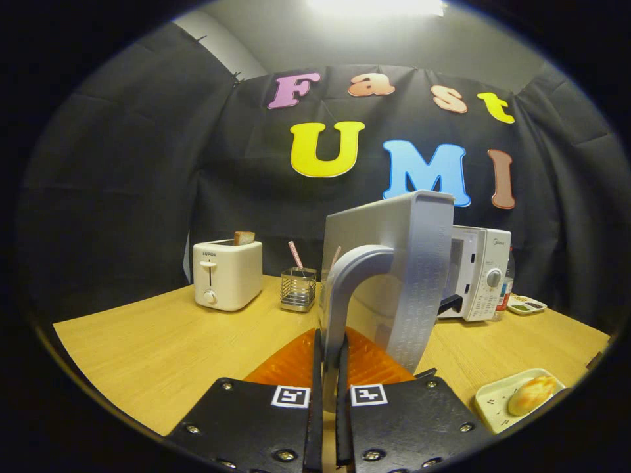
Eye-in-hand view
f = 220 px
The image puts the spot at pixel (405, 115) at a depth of 722 mm.
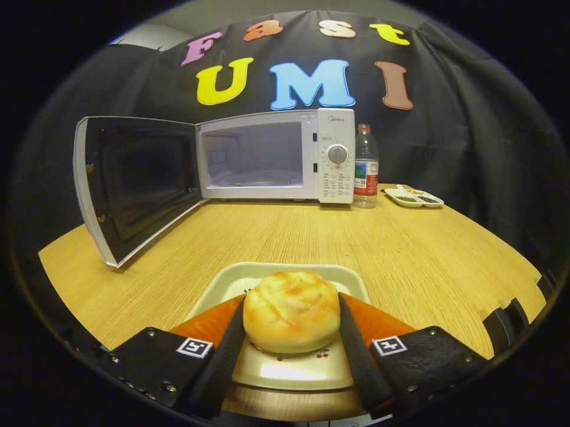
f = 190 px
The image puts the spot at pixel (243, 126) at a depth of 404 mm.
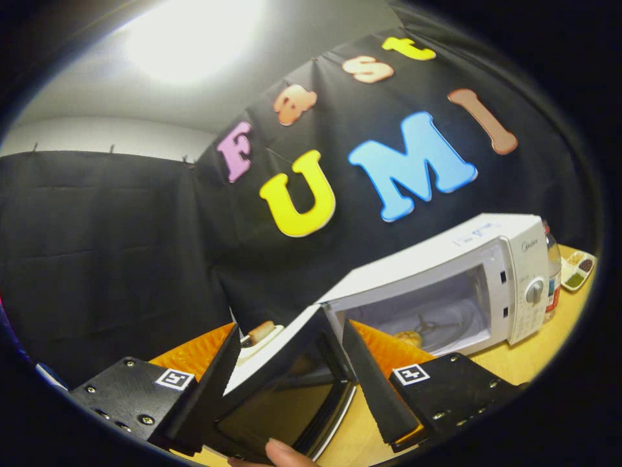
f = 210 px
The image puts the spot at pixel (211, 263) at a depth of 979 mm.
